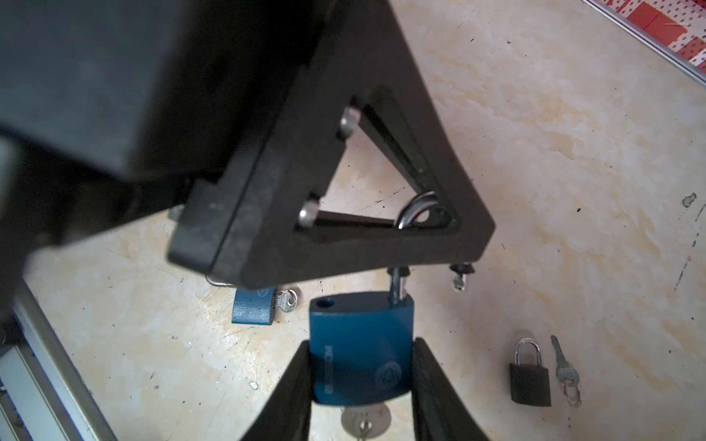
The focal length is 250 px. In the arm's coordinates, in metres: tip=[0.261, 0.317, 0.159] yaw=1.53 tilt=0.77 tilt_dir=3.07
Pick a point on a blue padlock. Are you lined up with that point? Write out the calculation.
Blue padlock: at (359, 344)
Where the gripper would land if lowered straight down: (354, 356)
Gap right in the image ≈ 0.001 m
Gap up in the image ≈ 0.006 m
Image right, in the arm's axes = (cos(yaw), sin(yaw)) = (cos(1.53), sin(1.53)) = (0.041, 0.999)
Image up, in the arm's axes = (-sin(yaw), cos(yaw)) = (-0.999, 0.041)
Move = gap right × image right + gap up × image up = 0.001 × (0.041, 0.999) + 0.006 × (-0.999, 0.041) = (-0.006, 0.001) m
New position = tip + move = (0.261, 0.317) + (-0.006, 0.001) = (0.255, 0.318) m
Length of the move = √((-0.006)² + 0.001²) = 0.006 m
Lined up (within 0.02 m)? 0.006 < 0.02, so yes
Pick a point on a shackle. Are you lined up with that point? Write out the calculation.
Shackle: at (418, 210)
Where the gripper would land if lowered straight down: (354, 356)
Gap right in the image ≈ 0.020 m
Gap up in the image ≈ 0.046 m
Image right, in the arm's axes = (cos(yaw), sin(yaw)) = (cos(1.53), sin(1.53)) = (0.041, 0.999)
Image up, in the arm's axes = (-sin(yaw), cos(yaw)) = (-0.999, 0.041)
Move = gap right × image right + gap up × image up = 0.020 × (0.041, 0.999) + 0.046 × (-0.999, 0.041) = (-0.045, 0.022) m
New position = tip + move = (0.261, 0.317) + (-0.045, 0.022) = (0.216, 0.339) m
Length of the move = √((-0.045)² + 0.022²) = 0.050 m
Lined up (within 0.02 m)? 0.050 ≥ 0.02, so no
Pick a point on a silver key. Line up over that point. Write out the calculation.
Silver key: at (365, 420)
Where the gripper would land if lowered straight down: (354, 356)
Gap right in the image ≈ 0.004 m
Gap up in the image ≈ -0.018 m
Image right, in the arm's axes = (cos(yaw), sin(yaw)) = (cos(1.53), sin(1.53)) = (0.041, 0.999)
Image up, in the arm's axes = (-sin(yaw), cos(yaw)) = (-0.999, 0.041)
Move = gap right × image right + gap up × image up = 0.004 × (0.041, 0.999) + (-0.018) × (-0.999, 0.041) = (0.018, 0.003) m
New position = tip + move = (0.261, 0.317) + (0.018, 0.003) = (0.279, 0.320) m
Length of the move = √(0.018² + 0.003²) = 0.018 m
Already lined up (within 0.02 m)? 0.018 < 0.02, so yes
